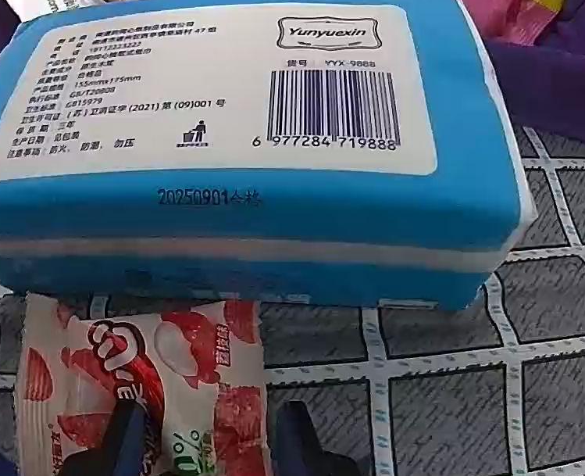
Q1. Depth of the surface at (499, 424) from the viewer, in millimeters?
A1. about 126 mm

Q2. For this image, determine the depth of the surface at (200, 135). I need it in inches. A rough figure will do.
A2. about 4 in

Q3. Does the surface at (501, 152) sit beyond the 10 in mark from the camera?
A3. nope

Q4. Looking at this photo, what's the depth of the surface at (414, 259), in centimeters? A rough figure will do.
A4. about 12 cm

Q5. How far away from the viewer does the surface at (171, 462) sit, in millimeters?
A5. about 106 mm

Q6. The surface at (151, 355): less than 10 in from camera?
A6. yep

